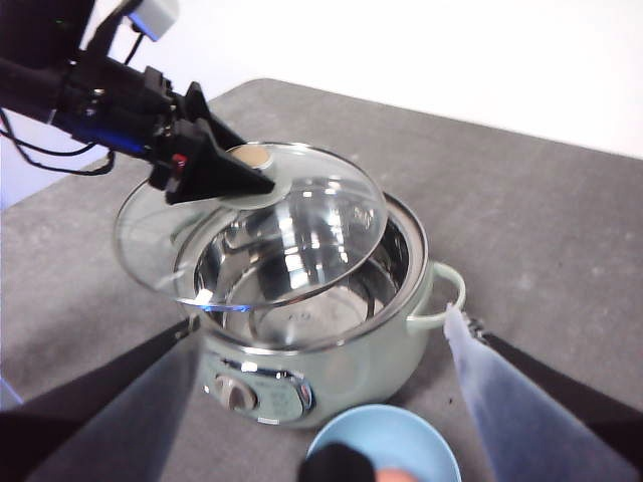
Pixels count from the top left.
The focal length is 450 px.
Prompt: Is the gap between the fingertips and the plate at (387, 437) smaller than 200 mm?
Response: No.

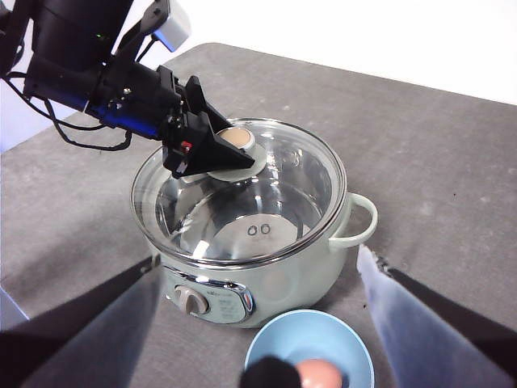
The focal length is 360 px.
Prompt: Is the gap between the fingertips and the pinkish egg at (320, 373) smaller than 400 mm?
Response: Yes.

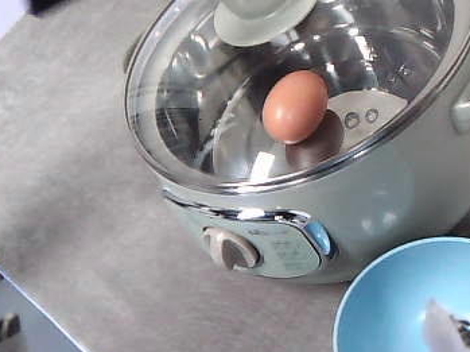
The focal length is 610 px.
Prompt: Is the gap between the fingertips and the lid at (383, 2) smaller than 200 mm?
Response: No.

